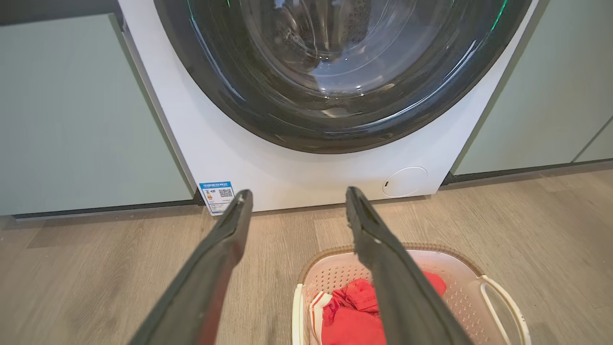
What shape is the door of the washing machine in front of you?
Round
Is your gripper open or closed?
Open
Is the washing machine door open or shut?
Shut
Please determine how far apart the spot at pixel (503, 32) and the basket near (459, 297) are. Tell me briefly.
Straight line: 41.0 cm.
